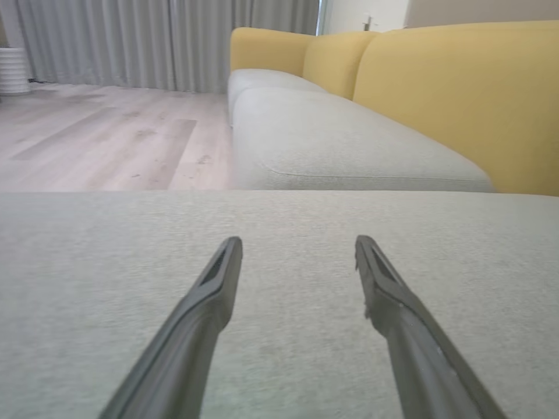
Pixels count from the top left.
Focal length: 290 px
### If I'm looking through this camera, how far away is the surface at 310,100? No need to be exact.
1043 millimetres

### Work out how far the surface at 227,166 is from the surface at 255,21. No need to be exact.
2449 millimetres

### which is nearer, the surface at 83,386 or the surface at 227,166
the surface at 83,386

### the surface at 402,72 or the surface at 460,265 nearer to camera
the surface at 460,265

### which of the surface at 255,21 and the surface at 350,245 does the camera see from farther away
the surface at 255,21

